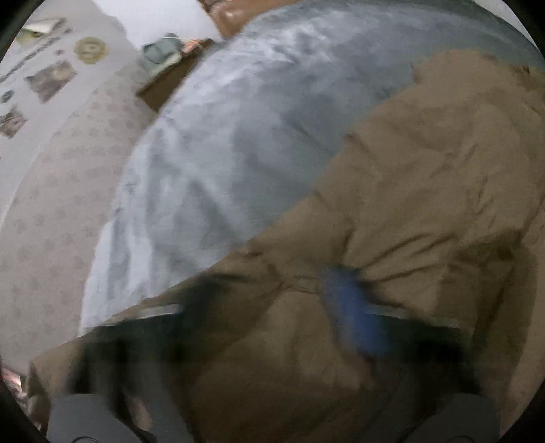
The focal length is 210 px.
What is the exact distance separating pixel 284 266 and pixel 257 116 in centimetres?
23.3

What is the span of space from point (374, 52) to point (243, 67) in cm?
35.2

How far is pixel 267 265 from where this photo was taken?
0.170m

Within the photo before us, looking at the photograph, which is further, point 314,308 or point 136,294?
point 136,294

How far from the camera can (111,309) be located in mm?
237

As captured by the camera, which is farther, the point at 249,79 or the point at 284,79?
the point at 249,79

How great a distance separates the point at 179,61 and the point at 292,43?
40.13 inches

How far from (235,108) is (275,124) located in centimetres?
12.2

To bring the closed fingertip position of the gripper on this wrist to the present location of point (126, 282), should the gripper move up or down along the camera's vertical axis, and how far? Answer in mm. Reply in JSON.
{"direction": "down", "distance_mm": 60}

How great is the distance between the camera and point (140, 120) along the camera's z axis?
1199mm

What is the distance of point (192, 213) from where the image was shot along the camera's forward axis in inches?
9.57

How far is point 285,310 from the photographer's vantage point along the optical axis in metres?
0.147

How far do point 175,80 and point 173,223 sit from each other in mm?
1463

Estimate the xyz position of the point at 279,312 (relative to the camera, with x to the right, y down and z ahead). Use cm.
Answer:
(0.4, 7.0, 14.7)

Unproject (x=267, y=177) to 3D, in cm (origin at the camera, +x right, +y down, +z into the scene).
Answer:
(-0.7, -4.3, 22.2)

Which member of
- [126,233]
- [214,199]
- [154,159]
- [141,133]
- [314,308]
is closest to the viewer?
[314,308]

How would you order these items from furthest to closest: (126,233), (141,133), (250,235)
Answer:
(141,133)
(126,233)
(250,235)

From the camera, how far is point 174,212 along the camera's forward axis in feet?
0.865

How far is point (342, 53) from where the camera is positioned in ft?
1.154

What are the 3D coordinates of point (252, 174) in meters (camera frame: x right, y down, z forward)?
(-0.024, -0.049, 0.233)

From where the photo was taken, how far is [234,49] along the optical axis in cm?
73.8

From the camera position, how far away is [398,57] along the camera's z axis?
0.914ft

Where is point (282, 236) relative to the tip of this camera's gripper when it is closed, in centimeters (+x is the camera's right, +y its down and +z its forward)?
(0.8, -2.0, 4.5)

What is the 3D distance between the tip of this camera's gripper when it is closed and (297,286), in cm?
3.6

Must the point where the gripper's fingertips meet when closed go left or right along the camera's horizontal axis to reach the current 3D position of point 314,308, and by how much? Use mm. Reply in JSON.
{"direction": "right", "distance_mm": 30}

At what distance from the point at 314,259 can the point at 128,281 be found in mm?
263

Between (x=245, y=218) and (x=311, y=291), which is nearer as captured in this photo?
(x=311, y=291)
